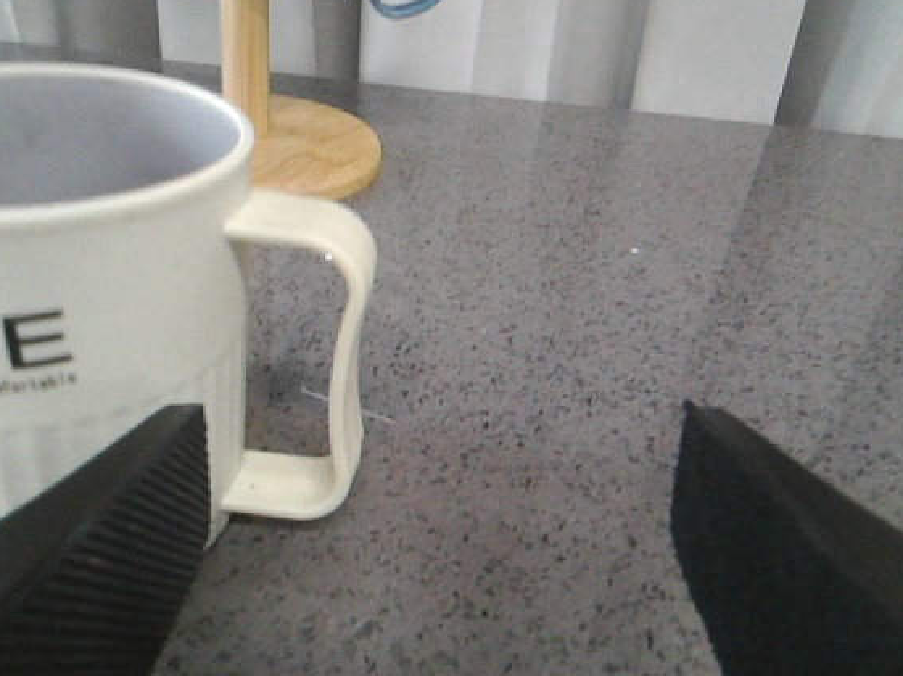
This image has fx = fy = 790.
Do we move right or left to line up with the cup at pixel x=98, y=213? Left
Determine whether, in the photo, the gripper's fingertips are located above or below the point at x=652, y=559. Above
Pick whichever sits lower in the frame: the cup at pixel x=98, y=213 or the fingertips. The fingertips
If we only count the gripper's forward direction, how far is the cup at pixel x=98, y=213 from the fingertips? 2.0 centimeters
